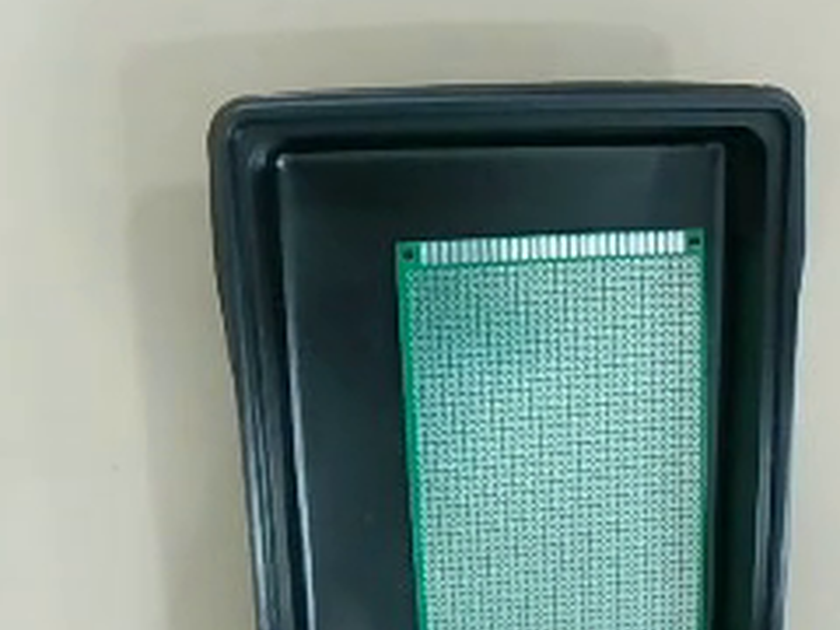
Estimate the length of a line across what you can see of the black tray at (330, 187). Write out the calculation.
Physical size: about 13.0 cm
Edge pixels: (246, 465), (785, 445)
Size in pixels = sqrt((785 - 246)^2 + (465 - 445)^2) = 539 px
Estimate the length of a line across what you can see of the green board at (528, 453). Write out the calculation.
Physical size: about 7.9 cm
Edge pixels: (408, 459), (705, 445)
Size in pixels = sqrt((705 - 408)^2 + (459 - 445)^2) = 297 px
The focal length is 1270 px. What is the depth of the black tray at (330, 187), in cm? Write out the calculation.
Depth = focal length * physical size / size in pixels = 1270 * 13.0 / 539 = 30.6 cm
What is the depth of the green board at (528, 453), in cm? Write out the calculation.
Depth = focal length * physical size / size in pixels = 1270 * 7.9 / 297 = 33.8 cm
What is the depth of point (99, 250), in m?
0.309
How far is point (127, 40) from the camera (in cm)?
29.5
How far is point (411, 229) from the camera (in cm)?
31.0
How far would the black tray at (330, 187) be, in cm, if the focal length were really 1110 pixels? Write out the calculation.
Depth = focal length * physical size / size in pixels = 1110 * 13.0 / 539 = 26.8 cm
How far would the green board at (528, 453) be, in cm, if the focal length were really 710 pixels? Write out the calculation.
Depth = focal length * physical size / size in pixels = 710 * 7.9 / 297 = 18.9 cm
